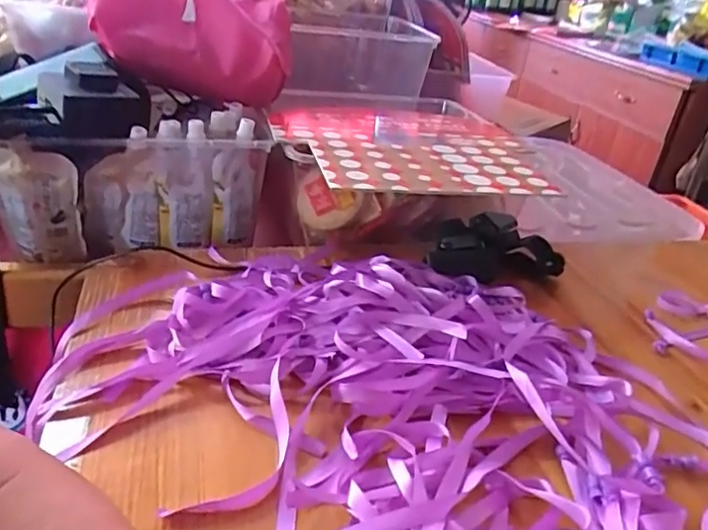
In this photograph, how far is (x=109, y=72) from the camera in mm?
597

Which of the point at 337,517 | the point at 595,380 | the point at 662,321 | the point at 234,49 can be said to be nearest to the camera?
the point at 337,517

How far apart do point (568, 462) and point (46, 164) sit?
525 millimetres

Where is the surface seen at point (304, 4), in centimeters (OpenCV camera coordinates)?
(-9.3, -49.0, 108.3)

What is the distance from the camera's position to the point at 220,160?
0.61 metres

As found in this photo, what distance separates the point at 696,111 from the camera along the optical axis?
1.95 metres

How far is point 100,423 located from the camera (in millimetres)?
375

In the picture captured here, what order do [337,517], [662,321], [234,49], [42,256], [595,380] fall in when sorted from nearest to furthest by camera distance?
[337,517], [595,380], [662,321], [42,256], [234,49]

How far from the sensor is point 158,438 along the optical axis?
0.36m

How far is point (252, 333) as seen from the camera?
1.424 ft

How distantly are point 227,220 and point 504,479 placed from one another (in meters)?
0.42

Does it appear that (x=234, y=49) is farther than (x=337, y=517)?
Yes

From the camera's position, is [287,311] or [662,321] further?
[662,321]

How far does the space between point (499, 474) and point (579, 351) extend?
16.0 cm

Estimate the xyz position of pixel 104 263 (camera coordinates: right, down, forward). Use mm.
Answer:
(-237, -1, 543)

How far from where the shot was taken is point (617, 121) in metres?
2.38

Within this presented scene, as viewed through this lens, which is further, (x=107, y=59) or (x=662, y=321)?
(x=107, y=59)

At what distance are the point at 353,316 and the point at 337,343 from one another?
32mm

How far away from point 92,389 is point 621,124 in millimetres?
2440

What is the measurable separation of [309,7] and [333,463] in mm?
966

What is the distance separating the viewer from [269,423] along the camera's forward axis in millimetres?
373

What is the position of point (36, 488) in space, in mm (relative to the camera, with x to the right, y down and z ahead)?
(-139, 98, 250)

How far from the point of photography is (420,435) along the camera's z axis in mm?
369
